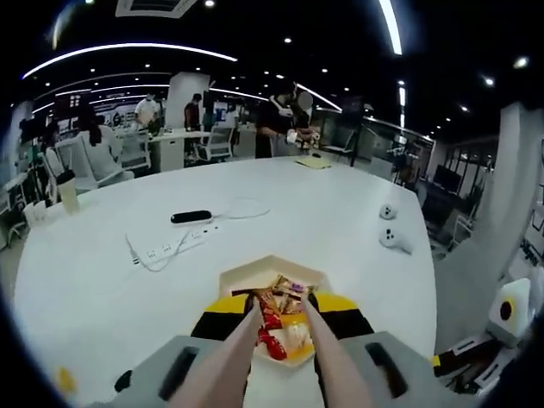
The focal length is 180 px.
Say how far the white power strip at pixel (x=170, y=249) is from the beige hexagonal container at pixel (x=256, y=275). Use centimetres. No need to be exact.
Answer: 20
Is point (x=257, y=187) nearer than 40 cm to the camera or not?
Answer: No.
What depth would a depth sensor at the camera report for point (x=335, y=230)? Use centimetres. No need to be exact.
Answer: 54
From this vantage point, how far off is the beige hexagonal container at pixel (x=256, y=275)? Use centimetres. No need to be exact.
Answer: 33
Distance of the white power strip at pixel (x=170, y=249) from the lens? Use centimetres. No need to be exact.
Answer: 35
